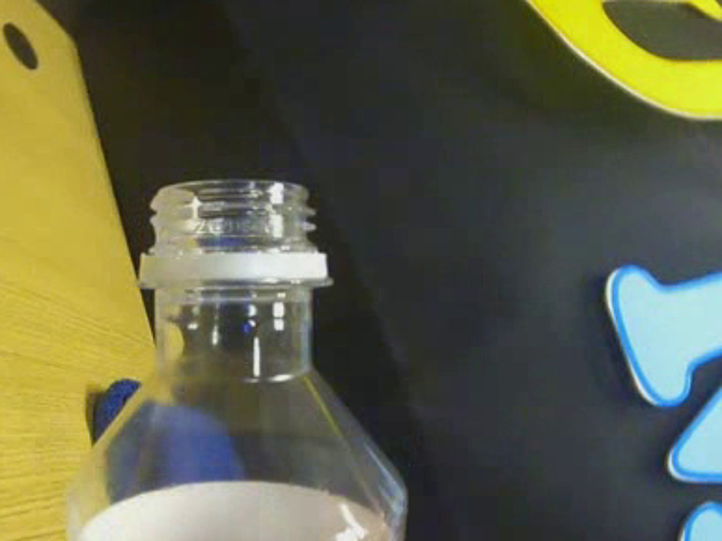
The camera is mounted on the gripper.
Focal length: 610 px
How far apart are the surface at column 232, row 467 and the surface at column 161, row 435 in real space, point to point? 0.012 m.
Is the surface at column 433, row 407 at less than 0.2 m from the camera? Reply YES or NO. NO.
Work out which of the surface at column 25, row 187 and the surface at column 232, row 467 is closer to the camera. The surface at column 232, row 467.
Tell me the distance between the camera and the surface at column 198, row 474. 0.074 m.
